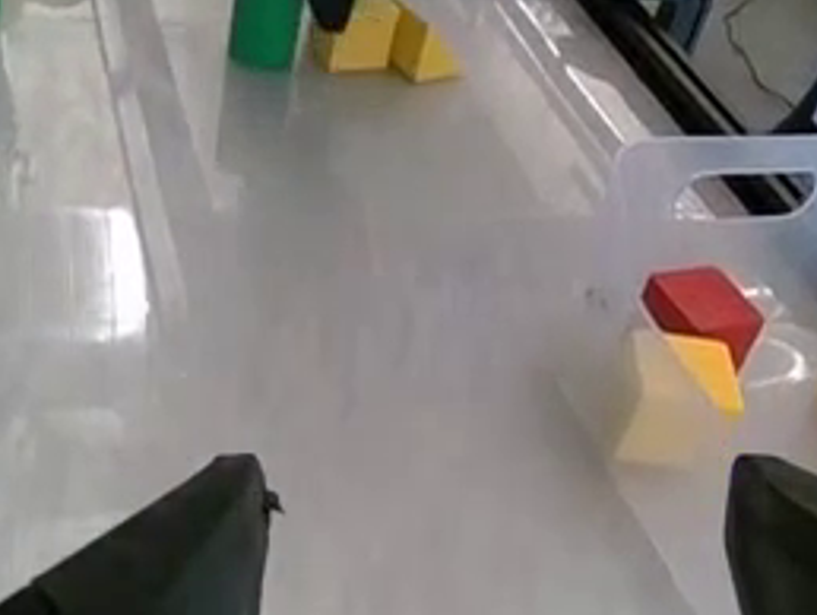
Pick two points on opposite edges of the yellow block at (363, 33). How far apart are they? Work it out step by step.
True size ≈ 3.8 cm
Edge pixels: (311, 33), (394, 33)
Size in pixels = 394 - 311 = 83 px
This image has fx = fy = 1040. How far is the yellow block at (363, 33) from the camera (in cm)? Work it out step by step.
Distance from the camera = focal length * true size / size in pixels = 1040 * 3.8 / 83 = 47.6 cm
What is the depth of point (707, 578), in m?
0.301
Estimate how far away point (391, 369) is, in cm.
34.0
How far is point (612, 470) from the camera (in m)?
0.326
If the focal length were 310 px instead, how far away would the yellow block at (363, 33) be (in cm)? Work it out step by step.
Distance from the camera = focal length * true size / size in pixels = 310 * 3.8 / 83 = 14.2 cm
